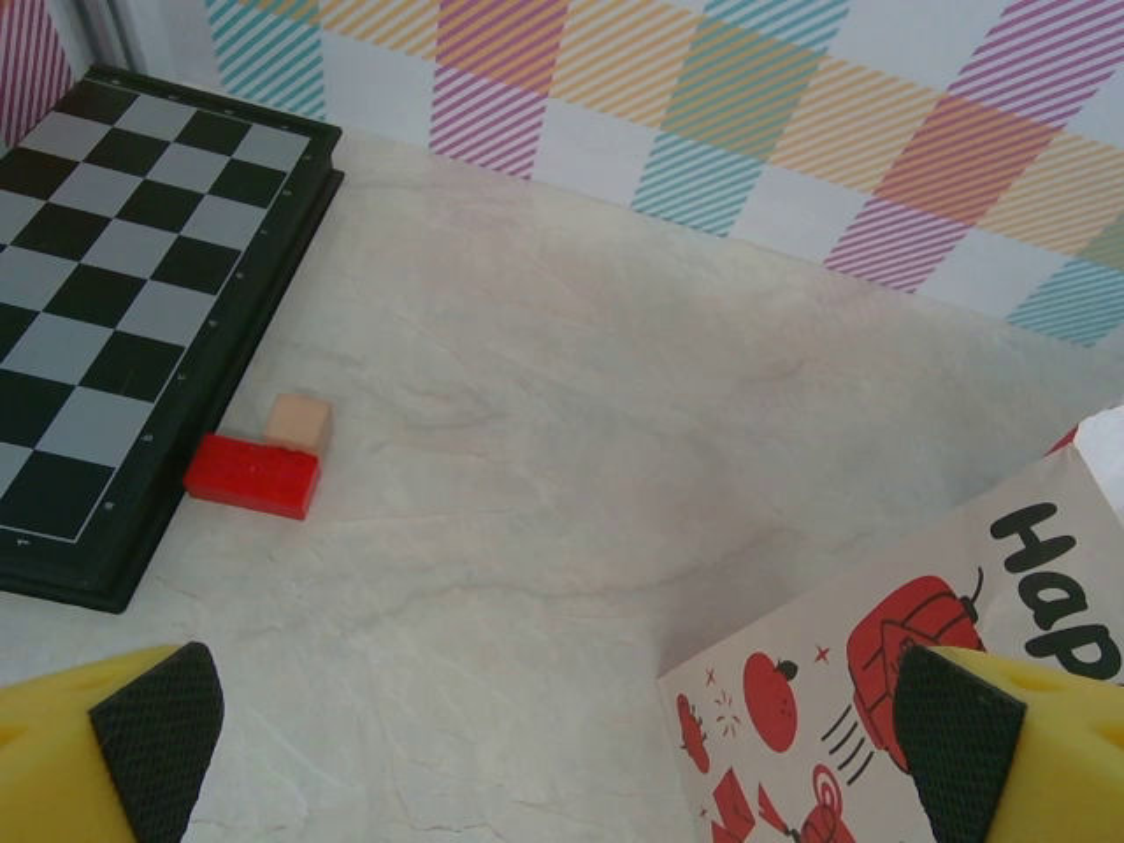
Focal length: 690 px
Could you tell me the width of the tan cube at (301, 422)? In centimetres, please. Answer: Looks like 3.3 cm.
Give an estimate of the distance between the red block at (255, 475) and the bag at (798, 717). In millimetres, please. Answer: Around 290 mm, point to point.
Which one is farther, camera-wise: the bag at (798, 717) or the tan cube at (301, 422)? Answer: The tan cube is farther.
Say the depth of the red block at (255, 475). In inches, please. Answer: It's about 14.6 in away.
